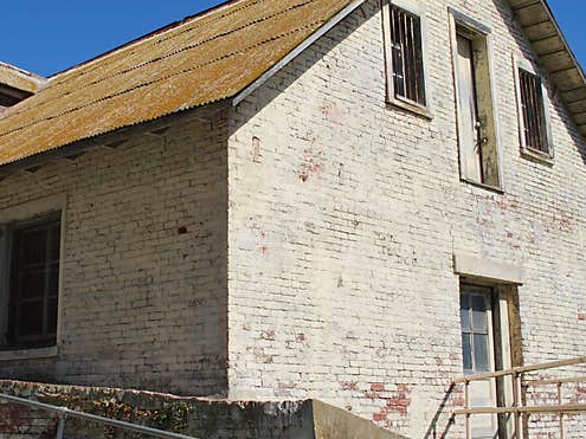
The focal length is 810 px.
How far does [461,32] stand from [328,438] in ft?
24.9

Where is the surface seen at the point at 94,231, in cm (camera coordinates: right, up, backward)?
(-236, -14, -943)

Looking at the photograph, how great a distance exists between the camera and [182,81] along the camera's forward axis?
9694 mm

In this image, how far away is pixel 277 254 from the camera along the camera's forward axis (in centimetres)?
850

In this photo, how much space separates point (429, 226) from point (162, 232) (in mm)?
3534

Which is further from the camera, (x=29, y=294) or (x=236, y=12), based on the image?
(x=236, y=12)

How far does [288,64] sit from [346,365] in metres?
3.39

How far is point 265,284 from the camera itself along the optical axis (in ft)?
27.2

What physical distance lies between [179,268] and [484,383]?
465 centimetres

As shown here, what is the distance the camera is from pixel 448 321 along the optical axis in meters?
10.2

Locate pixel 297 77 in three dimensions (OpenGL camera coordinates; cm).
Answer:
(5, 160, -921)

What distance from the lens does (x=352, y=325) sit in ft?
29.5

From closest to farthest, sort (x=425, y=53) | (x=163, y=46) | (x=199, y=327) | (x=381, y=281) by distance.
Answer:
(x=199, y=327), (x=381, y=281), (x=425, y=53), (x=163, y=46)

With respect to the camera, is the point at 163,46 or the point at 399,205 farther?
the point at 163,46

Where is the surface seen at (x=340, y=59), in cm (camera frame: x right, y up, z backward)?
(56, 192, -986)

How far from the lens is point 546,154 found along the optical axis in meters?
12.8

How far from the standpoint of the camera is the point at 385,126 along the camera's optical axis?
1026 cm

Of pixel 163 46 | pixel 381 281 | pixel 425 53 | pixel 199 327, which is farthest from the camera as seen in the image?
pixel 163 46

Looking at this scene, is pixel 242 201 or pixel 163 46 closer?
pixel 242 201

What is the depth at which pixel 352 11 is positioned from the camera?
32.3ft

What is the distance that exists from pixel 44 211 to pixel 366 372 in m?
4.51

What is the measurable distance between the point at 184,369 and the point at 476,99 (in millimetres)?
6606

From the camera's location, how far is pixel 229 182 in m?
8.23
